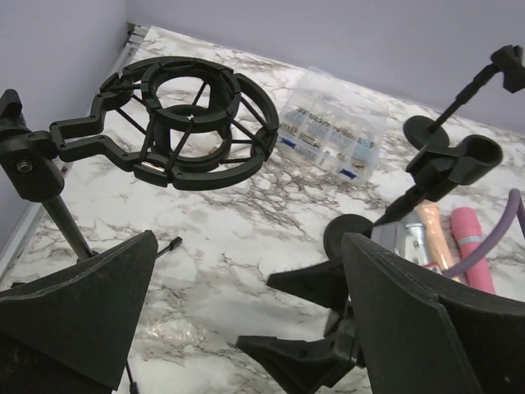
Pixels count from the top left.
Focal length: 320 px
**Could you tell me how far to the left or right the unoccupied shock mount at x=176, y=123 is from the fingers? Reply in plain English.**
Looks like 36 mm left.

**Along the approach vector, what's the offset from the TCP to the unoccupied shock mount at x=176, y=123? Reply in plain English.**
Estimated 48 mm.

